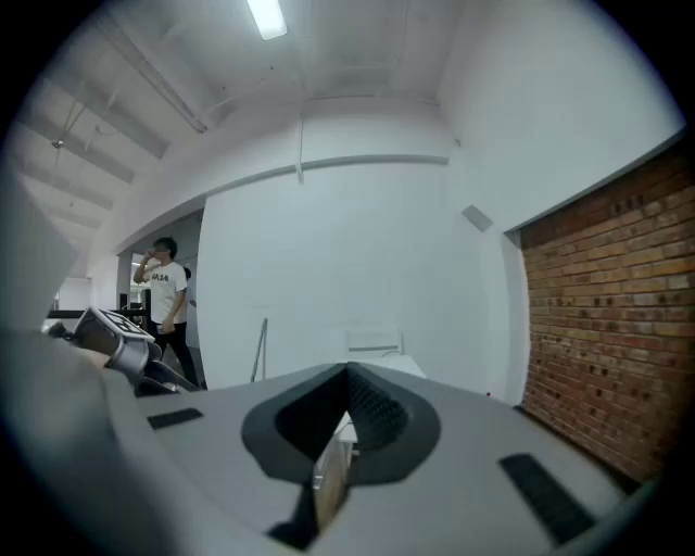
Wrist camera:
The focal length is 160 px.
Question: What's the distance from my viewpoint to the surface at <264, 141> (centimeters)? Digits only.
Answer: 115

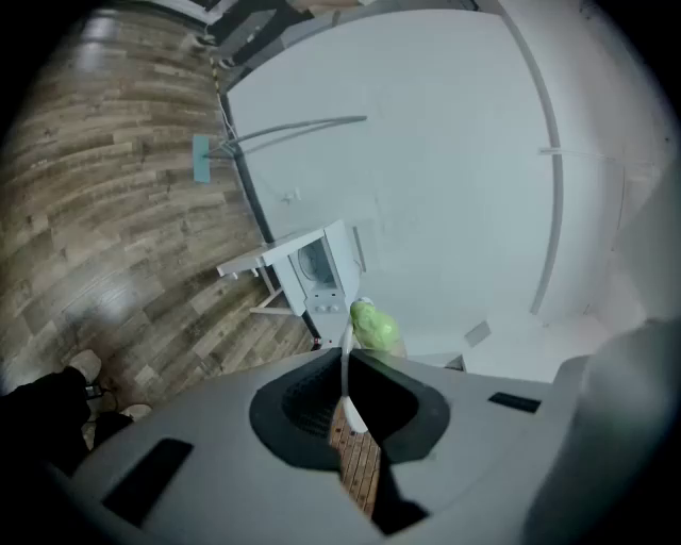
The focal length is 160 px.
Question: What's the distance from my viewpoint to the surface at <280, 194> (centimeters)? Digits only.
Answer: 96

